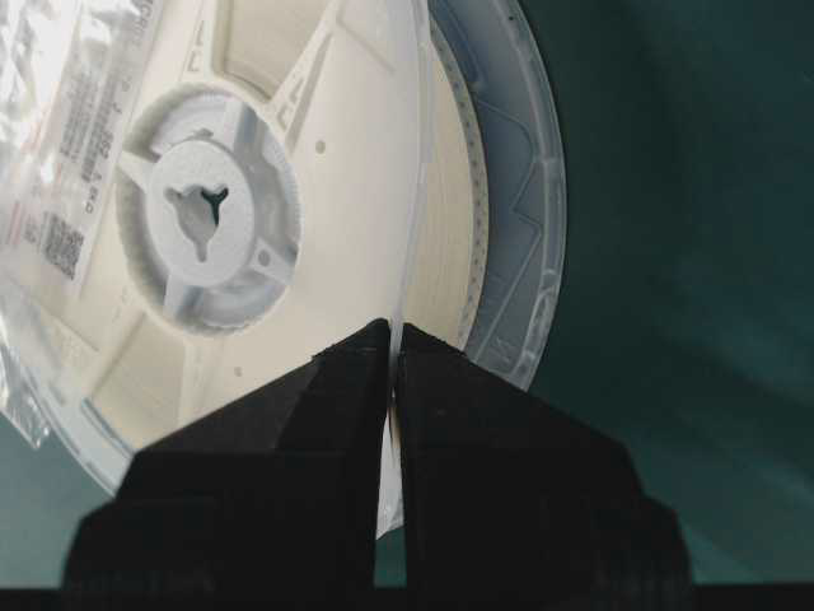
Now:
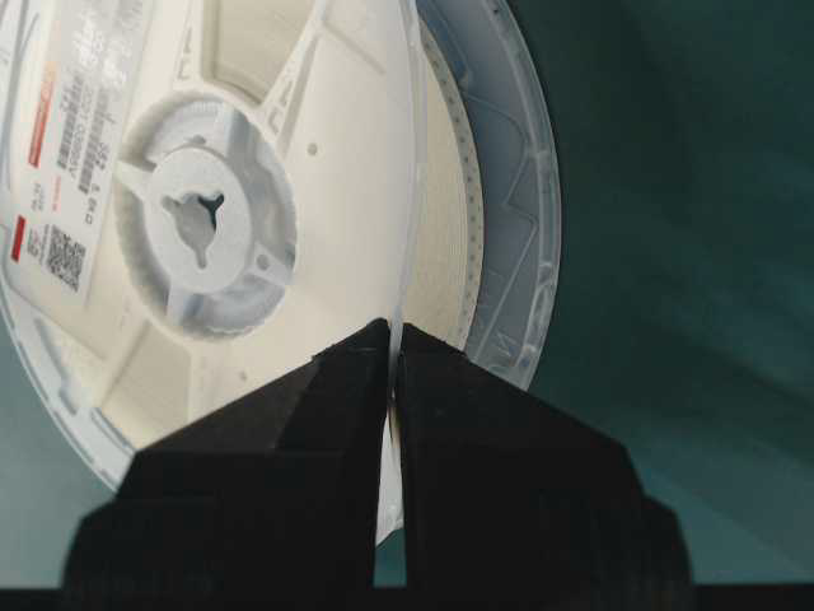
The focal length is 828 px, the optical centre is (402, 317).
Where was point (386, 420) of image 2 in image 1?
on the gripper
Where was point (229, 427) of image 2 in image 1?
on the gripper
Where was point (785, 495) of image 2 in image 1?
out of view
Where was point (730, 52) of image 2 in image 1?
out of view
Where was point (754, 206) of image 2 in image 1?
out of view
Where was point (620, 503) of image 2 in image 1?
on the gripper
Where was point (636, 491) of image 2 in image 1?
on the gripper
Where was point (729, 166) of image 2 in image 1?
out of view
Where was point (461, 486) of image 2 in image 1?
on the gripper
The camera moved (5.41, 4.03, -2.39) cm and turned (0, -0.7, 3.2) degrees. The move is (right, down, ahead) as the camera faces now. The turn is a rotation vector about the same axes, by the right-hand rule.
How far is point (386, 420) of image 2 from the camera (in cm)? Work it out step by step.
Match in image 1: it moves with the camera, so can't triangulate
Estimated depth ≈ 13.4 cm
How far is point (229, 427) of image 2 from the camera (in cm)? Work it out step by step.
Match in image 1: it moves with the camera, so can't triangulate
Estimated depth ≈ 9.7 cm
